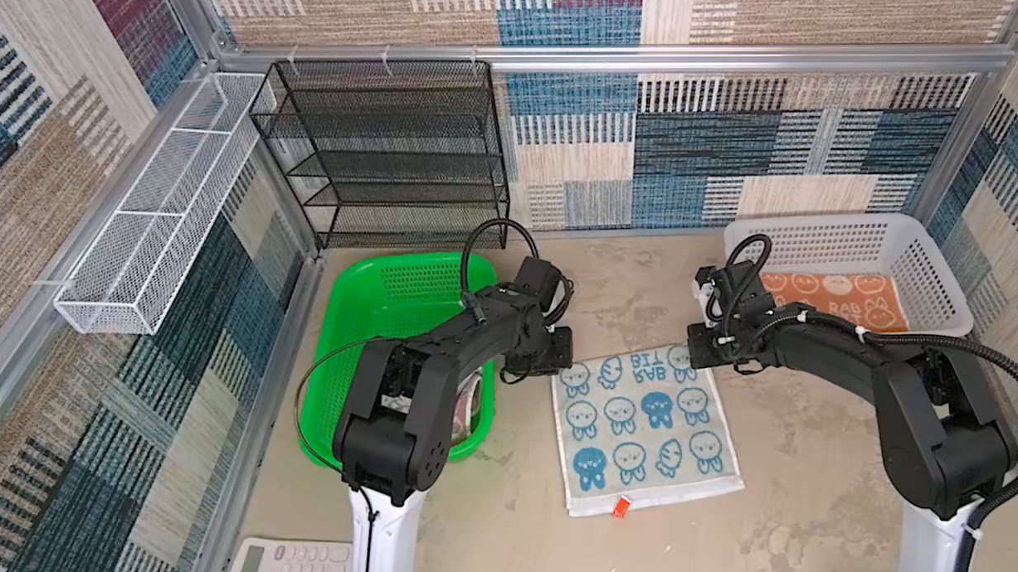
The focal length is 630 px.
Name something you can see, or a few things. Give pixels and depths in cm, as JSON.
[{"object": "white wire mesh tray", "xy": [131, 273], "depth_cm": 71.9}, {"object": "black wire mesh shelf", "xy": [384, 152], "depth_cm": 111.6}]
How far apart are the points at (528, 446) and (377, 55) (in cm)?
62.7
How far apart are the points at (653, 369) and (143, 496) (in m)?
0.717
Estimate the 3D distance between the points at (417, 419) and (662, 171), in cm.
75.0
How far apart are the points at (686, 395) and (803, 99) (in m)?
0.532
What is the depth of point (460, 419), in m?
0.898
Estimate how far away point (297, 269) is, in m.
1.232
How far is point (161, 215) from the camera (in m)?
0.782
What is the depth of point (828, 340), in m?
0.652
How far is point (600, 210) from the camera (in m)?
1.233
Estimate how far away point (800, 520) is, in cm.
87.7
